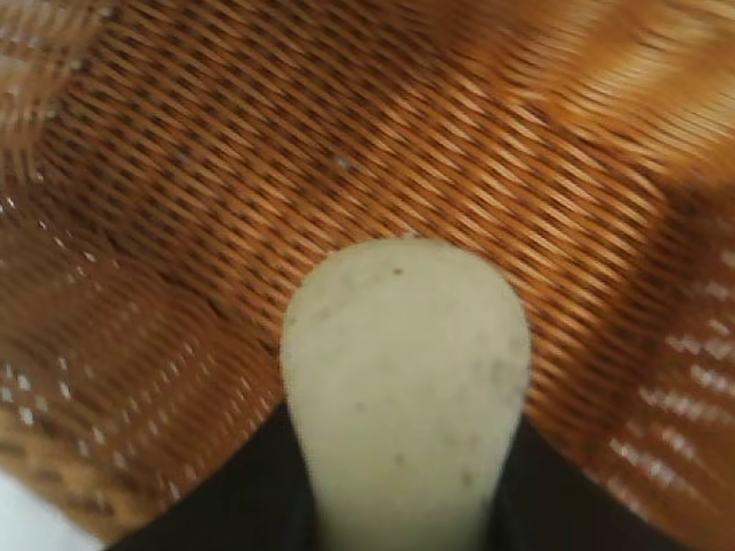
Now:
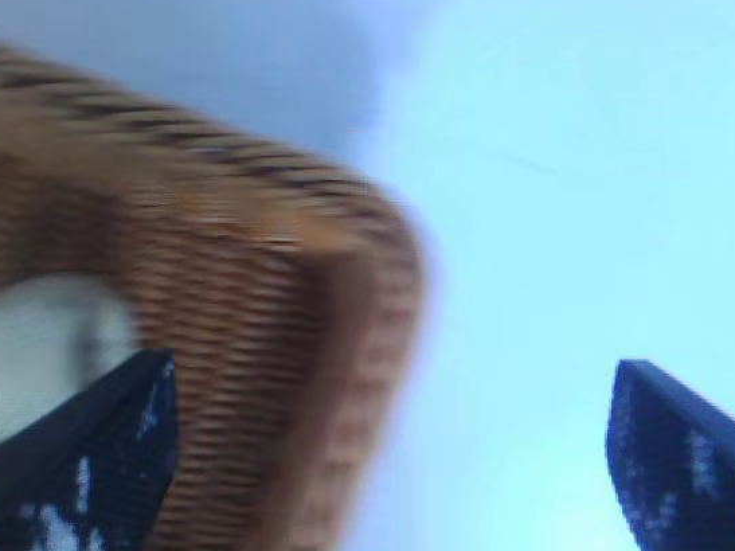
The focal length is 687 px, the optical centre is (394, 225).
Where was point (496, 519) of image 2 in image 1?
out of view
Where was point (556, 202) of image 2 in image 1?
out of view
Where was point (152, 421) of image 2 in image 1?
on the gripper
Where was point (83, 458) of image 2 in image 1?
on the gripper
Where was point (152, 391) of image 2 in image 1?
on the gripper
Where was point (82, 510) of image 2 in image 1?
on the gripper
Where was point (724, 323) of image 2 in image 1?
out of view
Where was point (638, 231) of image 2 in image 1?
out of view
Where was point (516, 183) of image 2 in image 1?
out of view
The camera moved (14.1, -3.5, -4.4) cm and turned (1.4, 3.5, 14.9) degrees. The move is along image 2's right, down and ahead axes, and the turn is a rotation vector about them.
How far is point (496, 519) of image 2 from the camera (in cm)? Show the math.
Same point in image 1: out of view, so can't triangulate
Estimated depth ~ 26.2 cm
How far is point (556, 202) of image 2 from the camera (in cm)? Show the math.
Same point in image 1: out of view, so can't triangulate
Estimated depth ~ 26.7 cm
